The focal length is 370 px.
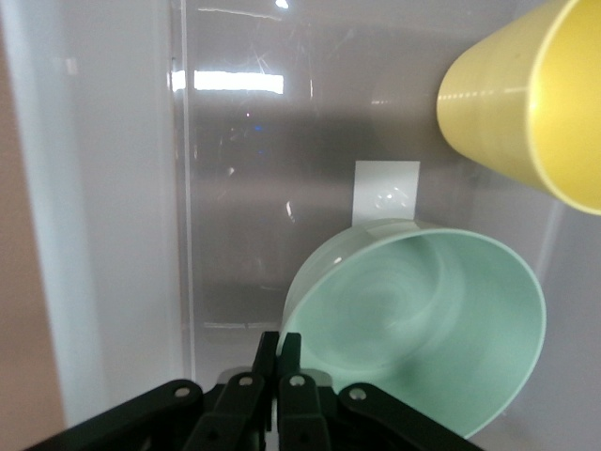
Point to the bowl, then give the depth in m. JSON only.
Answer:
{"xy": [422, 318], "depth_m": 0.209}

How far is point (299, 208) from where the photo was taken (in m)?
0.197

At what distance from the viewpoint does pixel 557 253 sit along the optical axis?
220 millimetres

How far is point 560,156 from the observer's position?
16.4 cm

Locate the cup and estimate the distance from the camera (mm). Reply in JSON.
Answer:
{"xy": [527, 93], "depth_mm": 106}

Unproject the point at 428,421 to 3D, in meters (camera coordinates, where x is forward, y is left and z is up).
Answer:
(0.098, -0.034, -0.052)

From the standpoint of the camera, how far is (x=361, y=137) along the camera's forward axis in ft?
0.620

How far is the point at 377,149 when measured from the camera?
19.2 cm

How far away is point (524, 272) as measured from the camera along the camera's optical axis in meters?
0.156

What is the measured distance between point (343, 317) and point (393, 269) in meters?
0.039

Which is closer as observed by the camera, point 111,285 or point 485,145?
point 485,145

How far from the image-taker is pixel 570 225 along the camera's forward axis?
0.708ft

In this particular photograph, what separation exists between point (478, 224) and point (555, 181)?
0.209 feet

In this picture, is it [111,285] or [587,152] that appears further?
[111,285]

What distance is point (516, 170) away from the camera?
0.127 metres

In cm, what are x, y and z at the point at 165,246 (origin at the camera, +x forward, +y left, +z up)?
(19.3, 7.3, -0.9)

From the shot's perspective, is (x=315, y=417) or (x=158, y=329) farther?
(x=158, y=329)

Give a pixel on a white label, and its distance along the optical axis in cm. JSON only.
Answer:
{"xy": [384, 193], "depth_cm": 19.9}

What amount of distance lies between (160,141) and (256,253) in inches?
2.98

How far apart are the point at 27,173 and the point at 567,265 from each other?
0.307 m
